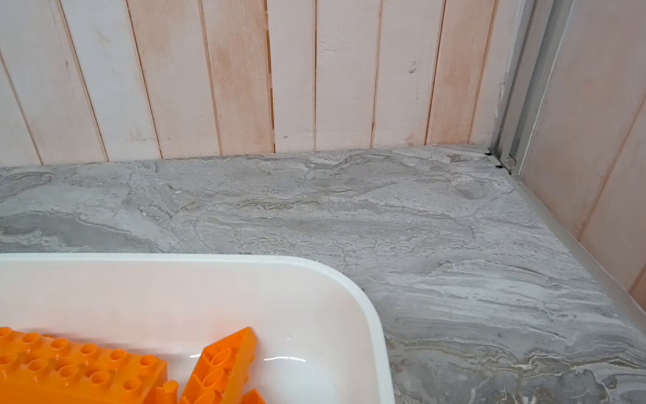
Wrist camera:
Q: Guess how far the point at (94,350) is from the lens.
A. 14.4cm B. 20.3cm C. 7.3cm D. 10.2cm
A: B
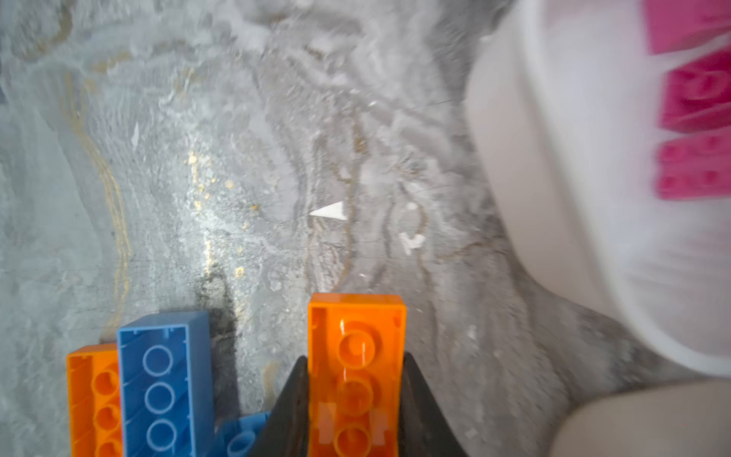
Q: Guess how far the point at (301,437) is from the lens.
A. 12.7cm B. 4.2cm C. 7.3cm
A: C
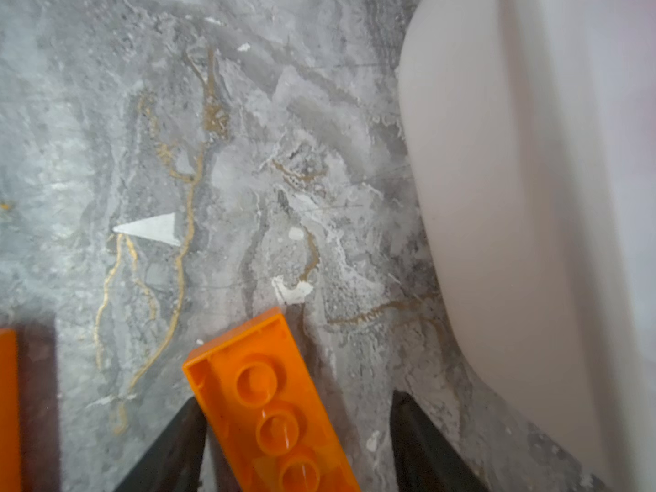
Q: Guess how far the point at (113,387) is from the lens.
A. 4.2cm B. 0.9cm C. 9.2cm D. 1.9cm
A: C
